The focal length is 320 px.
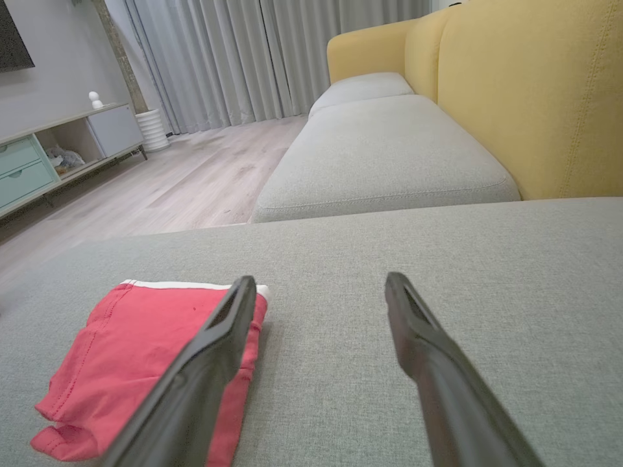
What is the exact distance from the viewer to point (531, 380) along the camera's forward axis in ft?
0.701

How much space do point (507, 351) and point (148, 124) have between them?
11.973 feet

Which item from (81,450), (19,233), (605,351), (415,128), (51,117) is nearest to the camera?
(81,450)

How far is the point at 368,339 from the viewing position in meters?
0.268

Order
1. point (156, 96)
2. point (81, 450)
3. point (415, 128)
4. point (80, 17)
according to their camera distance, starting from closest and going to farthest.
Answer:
point (81, 450), point (415, 128), point (80, 17), point (156, 96)

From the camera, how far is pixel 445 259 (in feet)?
1.132

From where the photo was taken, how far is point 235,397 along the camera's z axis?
223 mm

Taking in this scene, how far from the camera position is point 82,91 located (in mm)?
2826

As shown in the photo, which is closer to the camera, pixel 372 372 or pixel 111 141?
pixel 372 372

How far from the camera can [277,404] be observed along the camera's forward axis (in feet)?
0.773

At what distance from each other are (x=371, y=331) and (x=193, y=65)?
4.118m

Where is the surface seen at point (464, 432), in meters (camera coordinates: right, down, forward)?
(0.030, 0.040, 0.059)

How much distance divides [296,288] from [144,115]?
3.463m

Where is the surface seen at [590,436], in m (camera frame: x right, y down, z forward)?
(0.172, 0.125, 0.178)

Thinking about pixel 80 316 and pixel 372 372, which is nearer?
pixel 372 372

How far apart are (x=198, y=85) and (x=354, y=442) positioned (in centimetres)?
418.7

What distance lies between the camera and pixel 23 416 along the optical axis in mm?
270

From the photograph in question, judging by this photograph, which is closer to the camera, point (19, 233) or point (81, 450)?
point (81, 450)

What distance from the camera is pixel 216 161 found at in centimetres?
252.1

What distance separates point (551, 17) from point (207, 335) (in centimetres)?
74.4

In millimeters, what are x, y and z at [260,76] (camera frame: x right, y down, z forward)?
(-552, -1694, 3618)

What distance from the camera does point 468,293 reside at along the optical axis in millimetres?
293

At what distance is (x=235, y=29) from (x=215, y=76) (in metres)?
0.519
